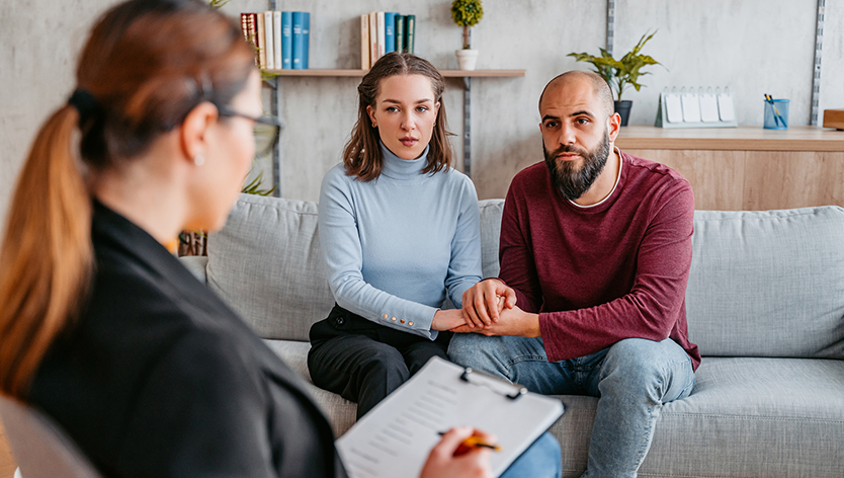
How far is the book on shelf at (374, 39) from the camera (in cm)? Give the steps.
Edges: (373, 11), (374, 64)
Real size ≈ 27.9 cm
Size in the image = √((374 − 373)² + (64 − 11)²) = 53 px
Focal length ≈ 670 px
Distance = focal length × real size ÷ size in the image = 670 × 27.9 ÷ 53 = 352.7 cm
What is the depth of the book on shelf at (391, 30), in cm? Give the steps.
Edges: (391, 12), (391, 52)
Real size ≈ 21.3 cm
Size in the image = 52 − 12 = 40 px
Distance = focal length × real size ÷ size in the image = 670 × 21.3 ÷ 40 = 356.8 cm
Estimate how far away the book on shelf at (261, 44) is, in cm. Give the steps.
Edges: (260, 13), (263, 69)
Real size ≈ 30.3 cm
Size in the image = √((263 − 260)² + (69 − 13)²) = 56 px
Distance = focal length × real size ÷ size in the image = 670 × 30.3 ÷ 56 = 362.5 cm
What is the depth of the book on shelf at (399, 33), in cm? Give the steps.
Edges: (399, 14), (399, 52)
Real size ≈ 20.3 cm
Size in the image = 52 − 14 = 38 px
Distance = focal length × real size ÷ size in the image = 670 × 20.3 ÷ 38 = 357.9 cm
